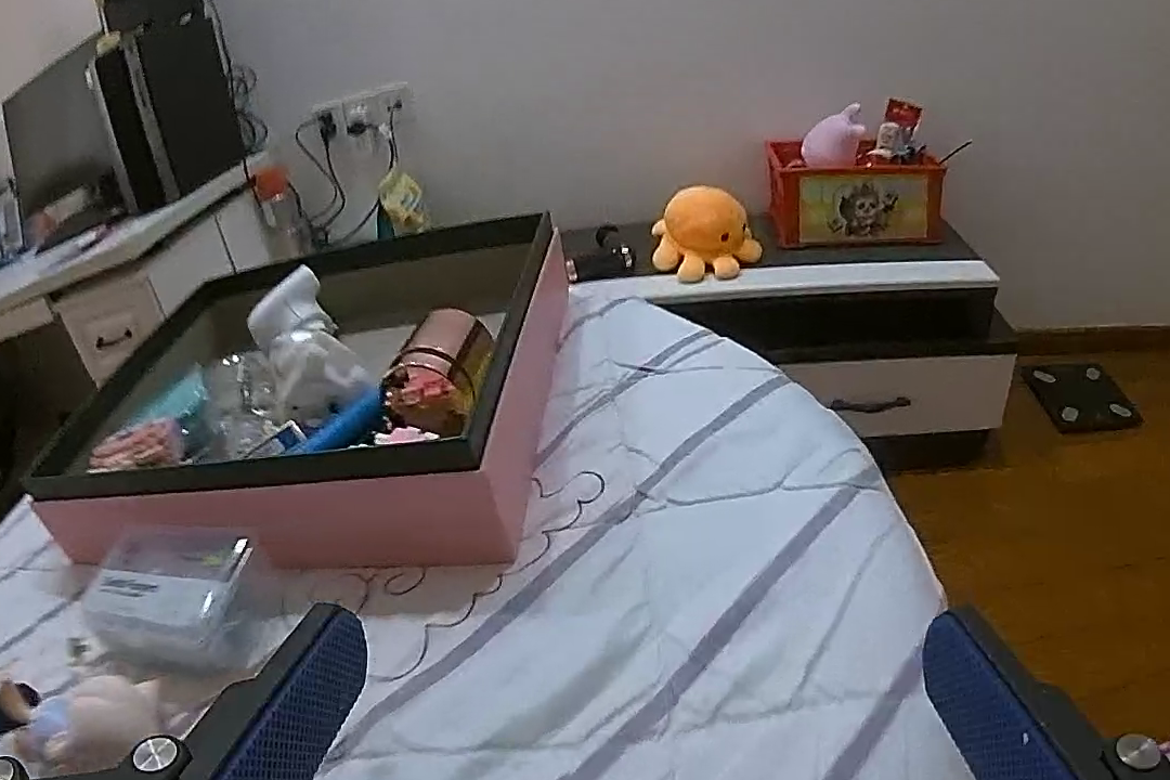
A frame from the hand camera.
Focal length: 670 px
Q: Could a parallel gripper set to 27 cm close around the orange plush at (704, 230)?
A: Yes
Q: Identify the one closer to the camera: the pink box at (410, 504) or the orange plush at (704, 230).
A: The pink box
